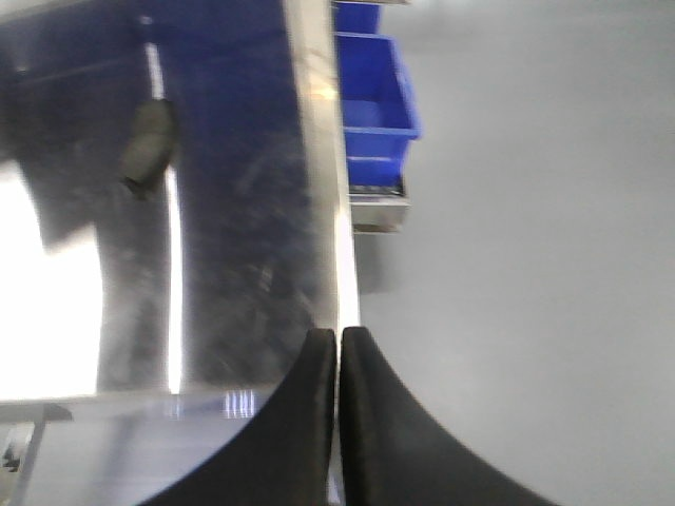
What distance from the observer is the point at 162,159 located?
436 millimetres

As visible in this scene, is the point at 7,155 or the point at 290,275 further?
the point at 7,155

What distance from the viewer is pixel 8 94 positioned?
20.34 inches

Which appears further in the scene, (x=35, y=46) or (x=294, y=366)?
(x=35, y=46)

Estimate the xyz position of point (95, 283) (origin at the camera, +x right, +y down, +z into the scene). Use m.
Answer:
(-0.170, 0.034, 0.369)

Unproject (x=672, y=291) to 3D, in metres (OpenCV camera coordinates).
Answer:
(0.709, 0.120, 1.108)

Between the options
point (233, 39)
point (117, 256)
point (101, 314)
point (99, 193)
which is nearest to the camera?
point (101, 314)

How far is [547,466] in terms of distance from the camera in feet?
3.45

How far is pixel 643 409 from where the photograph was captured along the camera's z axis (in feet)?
3.48

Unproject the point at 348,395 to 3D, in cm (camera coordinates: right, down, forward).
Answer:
(0.2, 3.0, 9.6)

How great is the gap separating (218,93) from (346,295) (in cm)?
26.1

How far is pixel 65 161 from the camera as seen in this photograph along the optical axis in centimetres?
45.0

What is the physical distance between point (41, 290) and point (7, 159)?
15.8 cm

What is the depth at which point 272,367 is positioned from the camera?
0.33m

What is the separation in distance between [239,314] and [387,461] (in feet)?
0.95

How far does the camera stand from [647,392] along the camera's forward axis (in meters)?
1.07

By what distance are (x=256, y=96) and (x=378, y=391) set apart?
1.466 ft

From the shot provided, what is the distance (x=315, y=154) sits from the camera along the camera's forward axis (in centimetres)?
44.3

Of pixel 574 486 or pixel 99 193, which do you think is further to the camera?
pixel 574 486

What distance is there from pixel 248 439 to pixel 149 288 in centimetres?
31.4

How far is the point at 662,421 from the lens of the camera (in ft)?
3.42

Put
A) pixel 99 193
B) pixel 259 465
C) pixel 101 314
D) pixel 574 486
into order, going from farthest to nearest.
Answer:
pixel 574 486 > pixel 99 193 > pixel 101 314 > pixel 259 465

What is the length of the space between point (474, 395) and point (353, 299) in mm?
799
